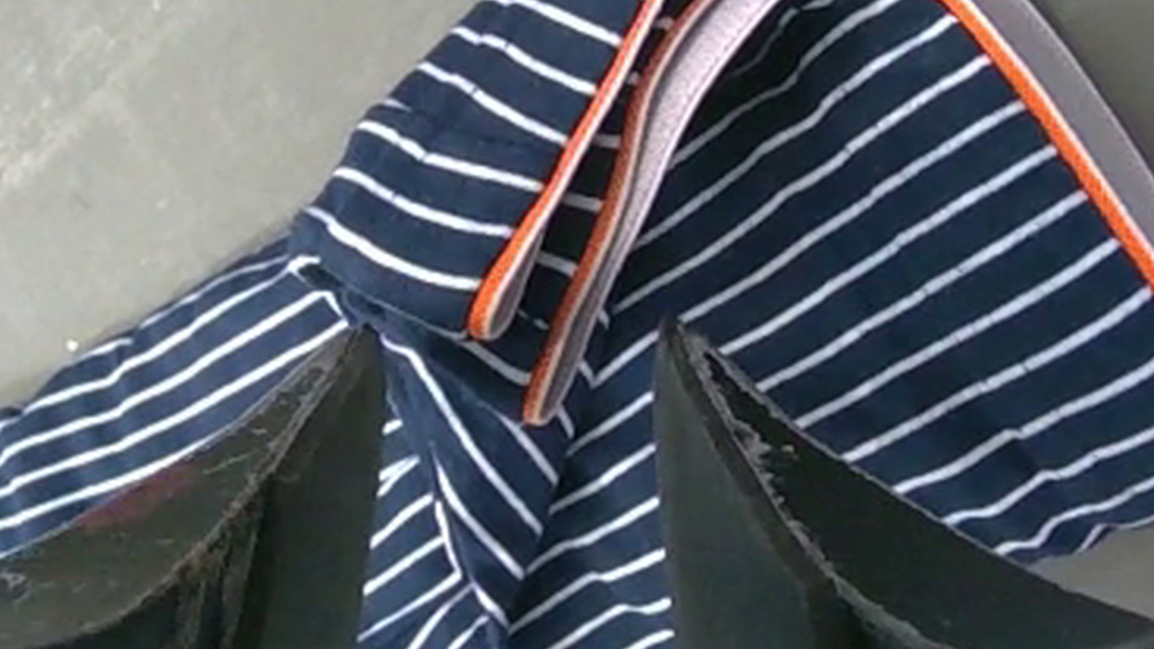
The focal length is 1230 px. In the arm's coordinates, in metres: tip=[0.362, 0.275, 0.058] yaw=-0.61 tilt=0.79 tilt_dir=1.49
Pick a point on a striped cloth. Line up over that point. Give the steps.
Striped cloth: pixel (901, 208)
Where the gripper would land: (517, 356)
Offset right in the image ~ 0.041 m
Offset up in the image ~ 0.019 m
Image right, in the arm's axes = (cos(yaw), sin(yaw)) = (cos(-0.61), sin(-0.61)) = (0.820, -0.573)
Image up, in the arm's axes = (-sin(yaw), cos(yaw)) = (0.573, 0.820)
Move = offset right * image right + offset up * image up = 0.041 * (0.820, -0.573) + 0.019 * (0.573, 0.820) = (0.045, -0.008) m
New position = tip + move = (0.362, 0.275) + (0.045, -0.008) = (0.407, 0.267) m
Distance to move = sqrt(0.045**2 + (-0.008)**2) = 0.046 m
Lined up before the move (within 0.02 m)? 0.046 >= 0.02, so no
